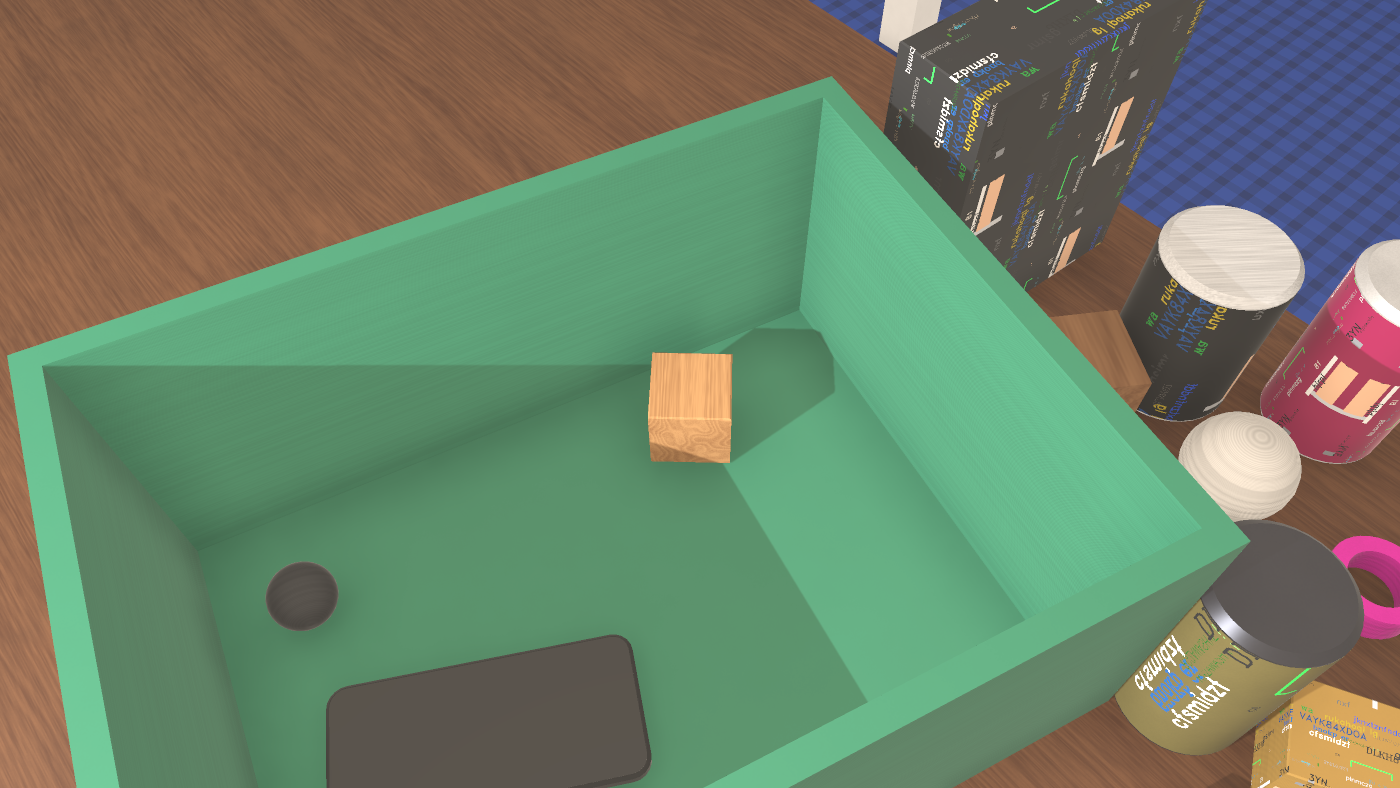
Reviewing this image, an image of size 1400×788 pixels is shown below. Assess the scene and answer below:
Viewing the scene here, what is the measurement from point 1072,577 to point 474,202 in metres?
0.33

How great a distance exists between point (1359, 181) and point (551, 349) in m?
1.90

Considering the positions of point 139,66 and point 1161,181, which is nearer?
point 139,66

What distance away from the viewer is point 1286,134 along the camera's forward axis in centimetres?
201.4

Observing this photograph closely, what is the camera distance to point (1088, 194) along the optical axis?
640mm

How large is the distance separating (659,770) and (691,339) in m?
0.25

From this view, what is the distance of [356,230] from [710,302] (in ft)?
0.86

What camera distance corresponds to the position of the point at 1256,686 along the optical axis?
43.9 cm

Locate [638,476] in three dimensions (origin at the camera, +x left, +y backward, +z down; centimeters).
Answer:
(3.5, -60.5, 4.7)

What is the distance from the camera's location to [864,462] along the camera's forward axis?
2.000ft

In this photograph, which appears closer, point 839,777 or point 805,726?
point 839,777

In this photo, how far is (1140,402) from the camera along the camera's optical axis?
595 mm

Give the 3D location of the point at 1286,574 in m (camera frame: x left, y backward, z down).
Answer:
(-0.241, -0.438, 0.074)

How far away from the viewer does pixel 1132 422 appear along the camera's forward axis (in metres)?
0.42

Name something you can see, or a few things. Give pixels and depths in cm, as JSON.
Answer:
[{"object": "ball", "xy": [302, 596], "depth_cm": 52.8}]

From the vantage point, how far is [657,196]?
1.764 feet

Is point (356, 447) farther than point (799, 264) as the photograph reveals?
No

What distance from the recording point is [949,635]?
549 millimetres
